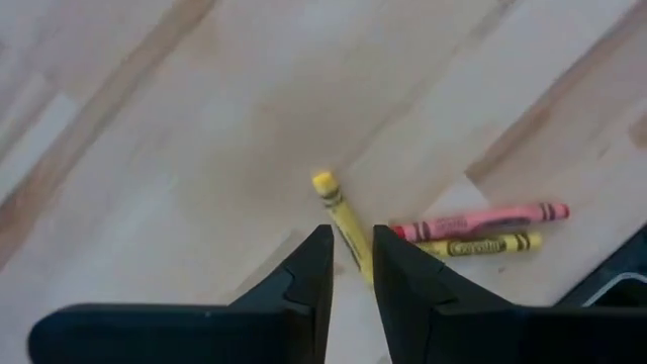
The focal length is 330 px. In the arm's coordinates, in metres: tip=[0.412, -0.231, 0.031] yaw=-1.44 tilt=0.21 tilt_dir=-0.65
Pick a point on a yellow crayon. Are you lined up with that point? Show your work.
Yellow crayon: at (345, 224)
Spot straight below the gripper: (337, 212)
Error right in the picture: about 0.003 m
Error up in the picture: about -0.006 m
Picture right, in the arm's axes = (cos(yaw), sin(yaw)) = (cos(-1.44), sin(-1.44)) = (0.130, -0.991)
Picture up, in the arm's axes = (-sin(yaw), cos(yaw)) = (0.991, 0.130)
Move = error right * picture right + error up * picture up = 0.003 * (0.130, -0.991) + (-0.006) * (0.991, 0.130) = (-0.006, -0.004) m
New position = tip + move = (0.412, -0.231) + (-0.006, -0.004) = (0.406, -0.235) m
Distance to move = sqrt((-0.006)^2 + (-0.004)^2) = 0.007 m
Lined up (within 0.02 m)? 0.007 < 0.02, so yes
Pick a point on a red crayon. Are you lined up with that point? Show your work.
Red crayon: at (483, 218)
Spot straight below the gripper: (337, 212)
Error right in the picture: about 0.069 m
Error up in the picture: about -0.006 m
Picture right, in the arm's axes = (cos(yaw), sin(yaw)) = (cos(-1.44), sin(-1.44)) = (0.130, -0.991)
Picture up, in the arm's axes = (-sin(yaw), cos(yaw)) = (0.991, 0.130)
Move = error right * picture right + error up * picture up = 0.069 * (0.130, -0.991) + (-0.006) * (0.991, 0.130) = (0.003, -0.069) m
New position = tip + move = (0.412, -0.231) + (0.003, -0.069) = (0.415, -0.300) m
Distance to move = sqrt(0.003^2 + (-0.069)^2) = 0.069 m
Lined up (within 0.02 m)? 0.069 >= 0.02, so no
